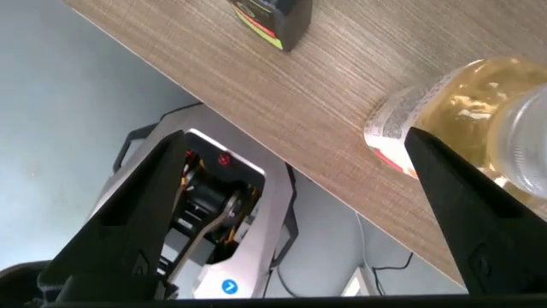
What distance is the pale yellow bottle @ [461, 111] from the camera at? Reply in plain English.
0.123 meters, roughly.
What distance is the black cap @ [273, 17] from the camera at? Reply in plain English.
0.188 meters, roughly.
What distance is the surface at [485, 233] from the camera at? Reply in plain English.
0.076 meters, roughly.
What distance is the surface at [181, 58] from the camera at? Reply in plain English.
0.279 meters, roughly.
